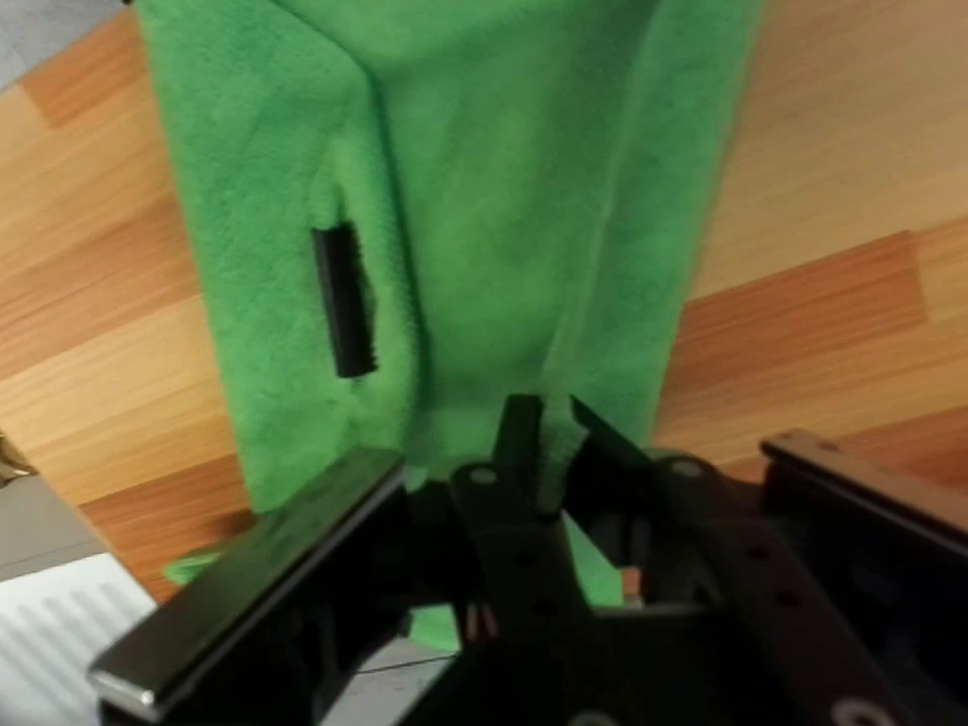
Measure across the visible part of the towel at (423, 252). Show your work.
Physical size ≈ 13.8 cm
Endpoints: (192, 252), (694, 252)
Size in pixels = 694 - 192 = 502 px
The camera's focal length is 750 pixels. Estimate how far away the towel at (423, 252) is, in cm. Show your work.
Depth = focal length × physical size / size in pixels = 750 × 13.8 / 502 = 20.6 cm
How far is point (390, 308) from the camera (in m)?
0.210
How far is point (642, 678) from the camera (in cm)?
8.4
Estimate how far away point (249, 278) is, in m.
0.216
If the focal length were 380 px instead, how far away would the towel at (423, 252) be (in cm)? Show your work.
Depth = focal length × physical size / size in pixels = 380 × 13.8 / 502 = 10.4 cm
